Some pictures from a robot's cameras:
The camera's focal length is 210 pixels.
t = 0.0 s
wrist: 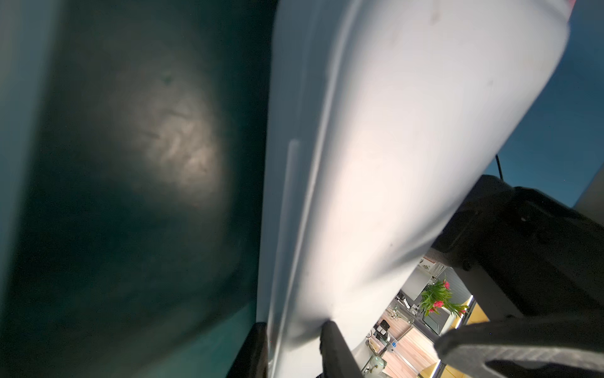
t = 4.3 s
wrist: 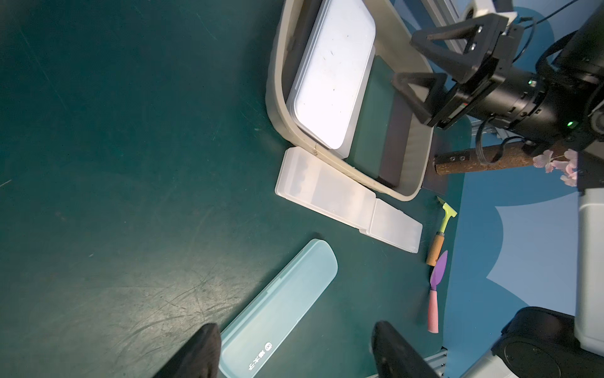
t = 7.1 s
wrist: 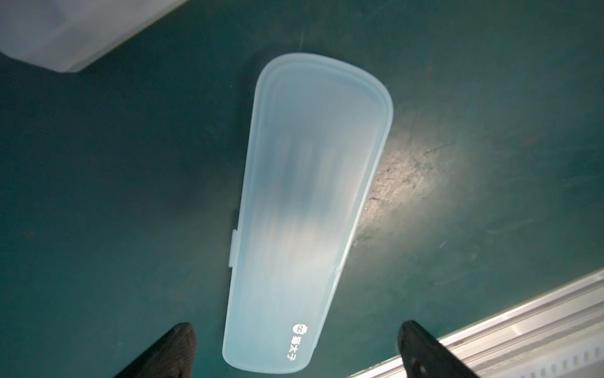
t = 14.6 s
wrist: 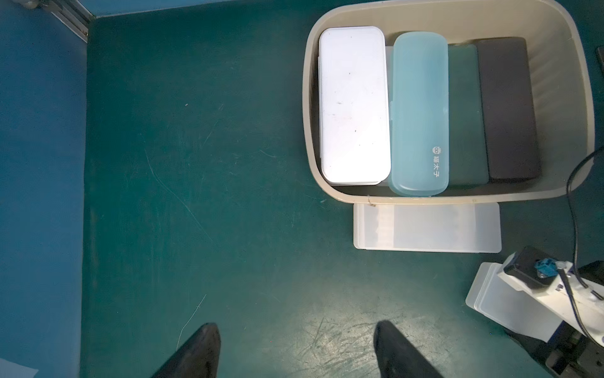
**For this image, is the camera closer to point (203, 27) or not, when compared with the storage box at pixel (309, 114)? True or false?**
False

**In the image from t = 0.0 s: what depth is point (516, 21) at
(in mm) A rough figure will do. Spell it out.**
Fifty-one millimetres

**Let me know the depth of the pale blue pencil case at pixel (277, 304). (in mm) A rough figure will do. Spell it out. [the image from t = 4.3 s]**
Two hundred ninety-seven millimetres

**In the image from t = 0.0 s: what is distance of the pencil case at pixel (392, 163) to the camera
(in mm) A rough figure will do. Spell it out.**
Fifty-four millimetres

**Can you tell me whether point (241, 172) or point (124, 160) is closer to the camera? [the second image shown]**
Point (124, 160)

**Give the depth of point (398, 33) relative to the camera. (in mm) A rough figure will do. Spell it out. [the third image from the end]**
Three hundred sixty-five millimetres

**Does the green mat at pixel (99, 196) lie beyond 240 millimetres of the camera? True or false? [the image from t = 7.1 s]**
False

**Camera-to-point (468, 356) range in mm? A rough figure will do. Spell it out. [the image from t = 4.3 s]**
Six hundred twenty-nine millimetres

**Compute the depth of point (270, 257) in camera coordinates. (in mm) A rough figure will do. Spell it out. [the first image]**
Seventy-four millimetres

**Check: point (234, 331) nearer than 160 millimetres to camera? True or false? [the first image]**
True

